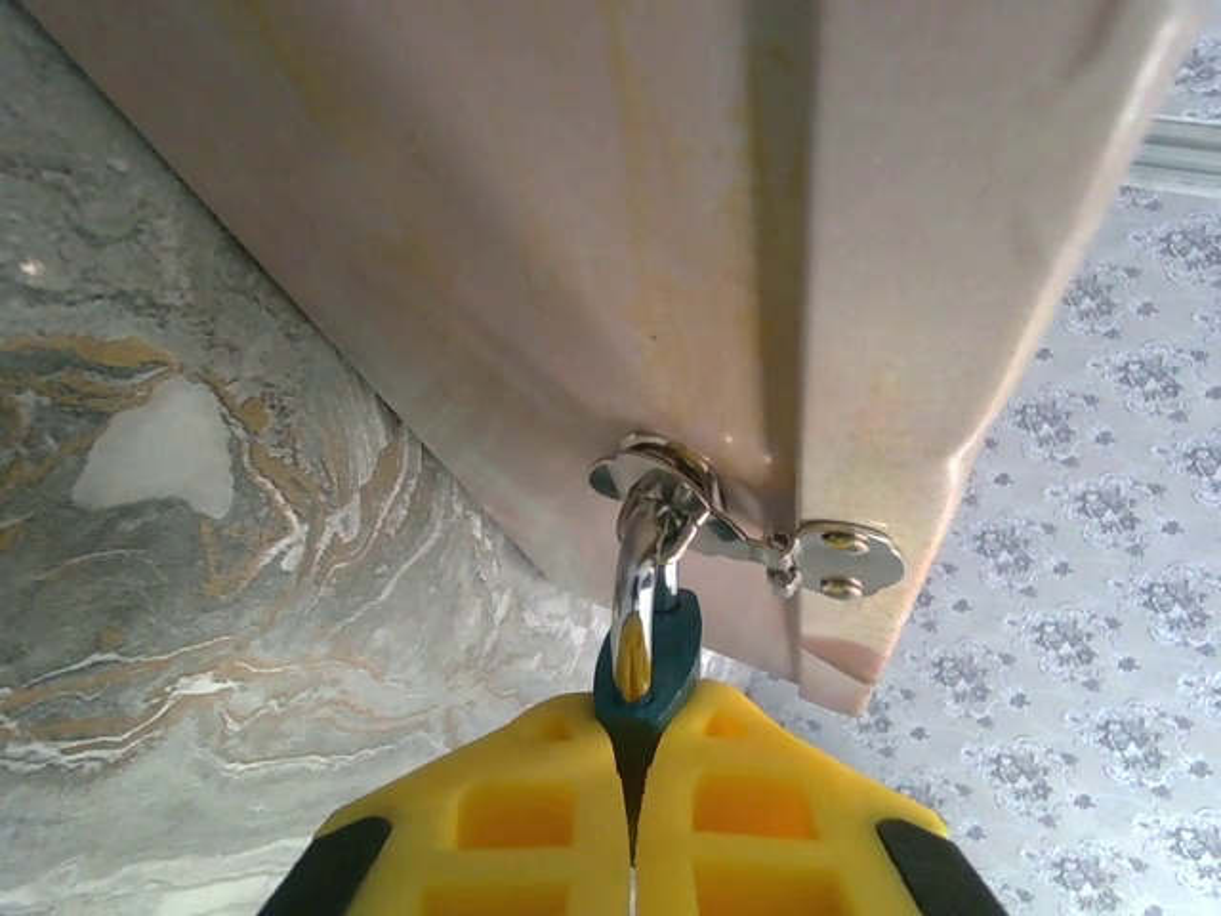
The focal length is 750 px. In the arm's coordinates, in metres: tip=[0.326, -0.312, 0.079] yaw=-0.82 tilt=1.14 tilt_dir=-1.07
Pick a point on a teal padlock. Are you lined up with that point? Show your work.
Teal padlock: pixel (649, 672)
Where the gripper would land, going straight down: (267, 581)
Offset right in the image ~ 0.000 m
Offset up in the image ~ 0.015 m (as if seen from straight overhead; perspective puts the point's pixel below the landing spot)
Image right, in the arm's axes = (cos(yaw), sin(yaw)) = (cos(-0.82), sin(-0.82)) = (0.682, -0.731)
Image up, in the arm's axes = (-sin(yaw), cos(yaw)) = (0.731, 0.682)
Move = offset right * image right + offset up * image up = 0.000 * (0.682, -0.731) + 0.015 * (0.731, 0.682) = (0.011, 0.010) m
New position = tip + move = (0.326, -0.312) + (0.011, 0.010) = (0.337, -0.302) m
Distance to move = sqrt(0.011**2 + 0.010**2) = 0.015 m
Lined up (within 0.02 m)? 0.015 < 0.02, so yes
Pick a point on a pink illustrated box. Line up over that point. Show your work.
Pink illustrated box: pixel (575, 229)
Where the gripper would land, going straight down: (267, 581)
Offset right in the image ~ 0.007 m
Offset up in the image ~ 0.060 m
Image right, in the arm's axes = (cos(yaw), sin(yaw)) = (cos(-0.82), sin(-0.82)) = (0.682, -0.731)
Image up, in the arm's axes = (-sin(yaw), cos(yaw)) = (0.731, 0.682)
Move = offset right * image right + offset up * image up = 0.007 * (0.682, -0.731) + 0.060 * (0.731, 0.682) = (0.049, 0.036) m
New position = tip + move = (0.326, -0.312) + (0.049, 0.036) = (0.375, -0.276) m
Distance to move = sqrt(0.049**2 + 0.036**2) = 0.061 m
Lined up before moving (within 0.02 m)? 0.061 >= 0.02, so no
